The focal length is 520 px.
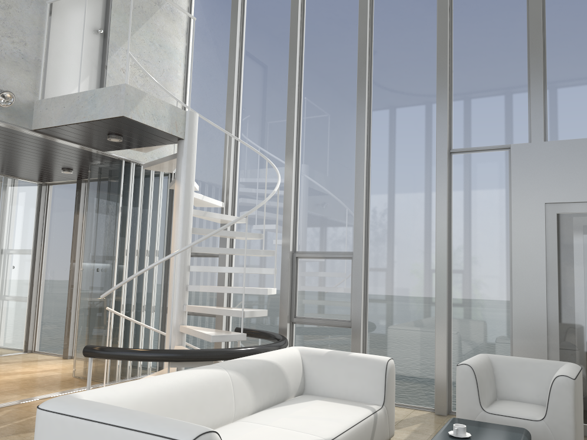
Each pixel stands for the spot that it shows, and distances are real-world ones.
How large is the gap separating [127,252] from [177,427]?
15.3ft

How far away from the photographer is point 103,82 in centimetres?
610

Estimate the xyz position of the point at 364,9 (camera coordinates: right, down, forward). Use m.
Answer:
(0.83, -2.46, 6.10)

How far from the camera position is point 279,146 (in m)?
6.57

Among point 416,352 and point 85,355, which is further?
point 416,352

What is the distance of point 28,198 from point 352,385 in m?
6.44

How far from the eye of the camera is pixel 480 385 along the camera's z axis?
3.96 m

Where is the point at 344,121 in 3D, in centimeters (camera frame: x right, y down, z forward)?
(60, -116, 618)

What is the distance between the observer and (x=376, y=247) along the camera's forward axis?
5.82 m

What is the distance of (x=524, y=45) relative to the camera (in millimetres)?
5332

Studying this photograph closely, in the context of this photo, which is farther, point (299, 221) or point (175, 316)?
point (299, 221)

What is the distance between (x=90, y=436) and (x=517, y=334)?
13.3 ft

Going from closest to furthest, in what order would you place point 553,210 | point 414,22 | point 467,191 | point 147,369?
1. point 553,210
2. point 467,191
3. point 414,22
4. point 147,369

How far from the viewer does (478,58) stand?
553cm

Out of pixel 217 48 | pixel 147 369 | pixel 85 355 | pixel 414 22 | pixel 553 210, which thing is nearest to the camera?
pixel 85 355

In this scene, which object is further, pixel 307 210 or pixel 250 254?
pixel 307 210

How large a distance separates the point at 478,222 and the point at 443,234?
0.37 metres

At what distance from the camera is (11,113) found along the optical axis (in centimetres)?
508

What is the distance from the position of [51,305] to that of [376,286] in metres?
5.32

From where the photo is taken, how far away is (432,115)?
18.7 feet

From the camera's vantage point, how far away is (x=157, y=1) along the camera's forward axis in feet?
22.7

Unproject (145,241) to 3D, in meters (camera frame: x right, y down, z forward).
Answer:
(-1.90, 0.28, 6.73)

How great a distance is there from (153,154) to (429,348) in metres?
4.15
